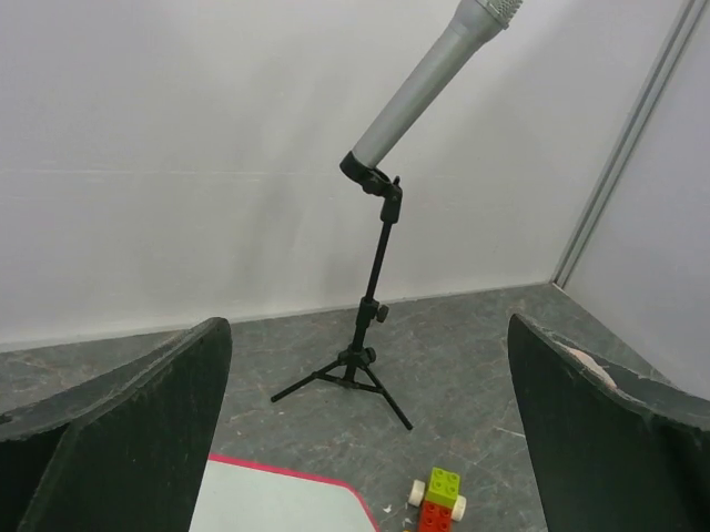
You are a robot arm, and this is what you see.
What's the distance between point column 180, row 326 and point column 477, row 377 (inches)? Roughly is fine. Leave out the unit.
18
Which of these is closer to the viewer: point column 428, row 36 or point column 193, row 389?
point column 193, row 389
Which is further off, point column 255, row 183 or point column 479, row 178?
point column 479, row 178
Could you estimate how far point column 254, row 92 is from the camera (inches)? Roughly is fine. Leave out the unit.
24
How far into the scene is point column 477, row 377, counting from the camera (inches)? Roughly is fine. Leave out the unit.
29
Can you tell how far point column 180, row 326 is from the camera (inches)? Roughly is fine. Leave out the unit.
29
